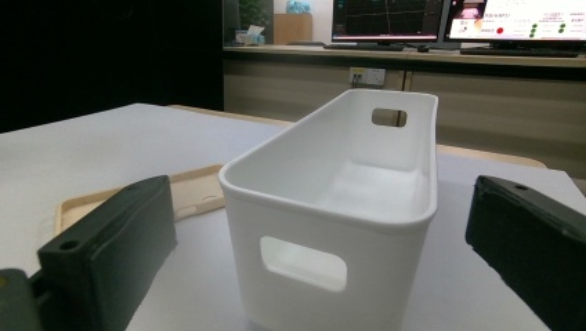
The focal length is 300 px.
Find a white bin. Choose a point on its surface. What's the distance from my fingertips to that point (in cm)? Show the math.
Where the fingertips would meet: at (316, 182), depth ~ 11.2 cm
White bin: at (331, 189), depth ~ 31.7 cm
Forward = object depth - fingertip depth = 31.7 - 11.2 = 20.5 cm
Right of the fingertips ~ 3.2 cm
Down from the fingertips ~ 2.0 cm
Straight-line distance = sqrt(forward**2 + right**2 + down**2) = sqrt(20.5**2 + 3.2**2 + 2.0**2) = 20.8 cm
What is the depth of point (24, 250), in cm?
23.5
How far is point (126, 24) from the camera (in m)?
1.477
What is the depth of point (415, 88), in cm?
142.4
